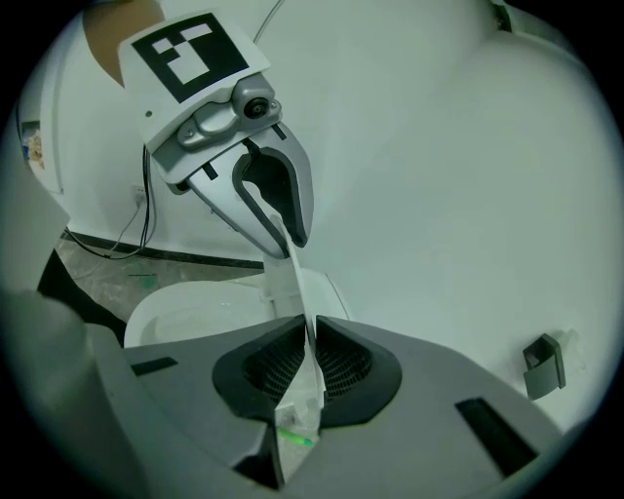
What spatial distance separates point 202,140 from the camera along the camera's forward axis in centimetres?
7.2

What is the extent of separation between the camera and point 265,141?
0.345ft

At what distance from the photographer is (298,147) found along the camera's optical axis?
0.12 meters

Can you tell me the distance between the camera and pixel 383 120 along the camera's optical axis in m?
0.53

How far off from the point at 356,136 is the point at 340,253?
58.6cm

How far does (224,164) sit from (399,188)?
0.71 m

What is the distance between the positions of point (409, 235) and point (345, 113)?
0.56 m

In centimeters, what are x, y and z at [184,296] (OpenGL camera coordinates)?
(-37.9, -15.2, -34.7)

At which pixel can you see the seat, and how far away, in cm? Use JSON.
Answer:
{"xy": [185, 303], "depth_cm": 34.0}

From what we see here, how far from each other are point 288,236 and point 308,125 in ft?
1.87

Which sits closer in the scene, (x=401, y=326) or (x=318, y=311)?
(x=318, y=311)

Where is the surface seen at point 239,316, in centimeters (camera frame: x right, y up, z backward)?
(-22.5, -21.9, -40.5)

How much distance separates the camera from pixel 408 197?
55.8 cm

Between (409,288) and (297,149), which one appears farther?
(409,288)

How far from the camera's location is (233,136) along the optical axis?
0.284ft

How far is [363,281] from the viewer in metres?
0.67

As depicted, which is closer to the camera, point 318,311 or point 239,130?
point 239,130

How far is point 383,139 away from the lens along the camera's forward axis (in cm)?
61.4
